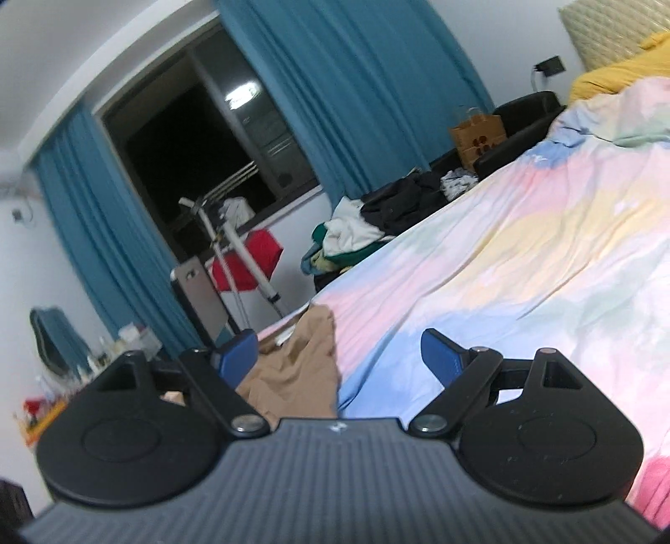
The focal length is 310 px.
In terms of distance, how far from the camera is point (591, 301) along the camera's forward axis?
0.276 metres

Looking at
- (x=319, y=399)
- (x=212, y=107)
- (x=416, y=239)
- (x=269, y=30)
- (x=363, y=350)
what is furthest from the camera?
(x=212, y=107)

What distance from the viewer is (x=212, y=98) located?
5.935 ft

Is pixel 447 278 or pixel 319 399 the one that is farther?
pixel 447 278

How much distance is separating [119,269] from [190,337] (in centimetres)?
73.1

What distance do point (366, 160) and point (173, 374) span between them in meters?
1.821

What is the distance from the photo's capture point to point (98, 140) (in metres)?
1.637

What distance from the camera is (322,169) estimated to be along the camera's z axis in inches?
68.44

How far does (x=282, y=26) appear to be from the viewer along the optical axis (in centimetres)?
152.1

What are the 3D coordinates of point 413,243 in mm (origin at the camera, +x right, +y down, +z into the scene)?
(175, -45, 741)

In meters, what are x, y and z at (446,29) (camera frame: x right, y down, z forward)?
(0.696, -1.535, 1.548)

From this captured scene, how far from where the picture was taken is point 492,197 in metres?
0.702

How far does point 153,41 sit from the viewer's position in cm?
141.5

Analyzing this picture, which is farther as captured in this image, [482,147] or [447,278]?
[482,147]

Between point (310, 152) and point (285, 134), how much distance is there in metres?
0.353

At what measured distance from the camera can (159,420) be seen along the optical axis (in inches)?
1.99

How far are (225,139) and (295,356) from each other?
6.186ft

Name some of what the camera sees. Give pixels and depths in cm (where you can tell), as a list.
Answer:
- brown paper bag (478, 134): 150.9 cm
- red cloth (264, 250): 155.0 cm
- yellow pillow (616, 67)
- bed cover (524, 251): 45.9 cm
